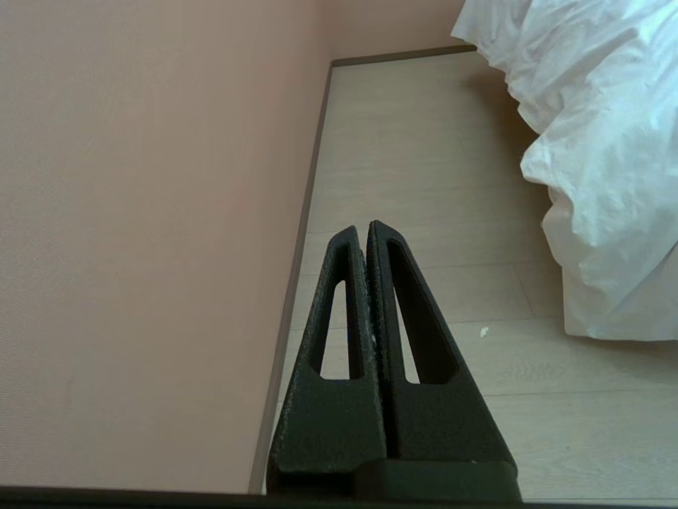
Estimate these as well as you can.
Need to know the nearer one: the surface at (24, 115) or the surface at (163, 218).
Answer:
The surface at (24, 115)
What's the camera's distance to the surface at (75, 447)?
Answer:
35.1 centimeters
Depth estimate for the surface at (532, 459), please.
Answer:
77.4 centimeters
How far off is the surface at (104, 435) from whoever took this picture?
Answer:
38.7 centimeters
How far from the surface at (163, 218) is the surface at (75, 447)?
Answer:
25.5 centimeters
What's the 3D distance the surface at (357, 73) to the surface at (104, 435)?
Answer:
259.5 centimeters
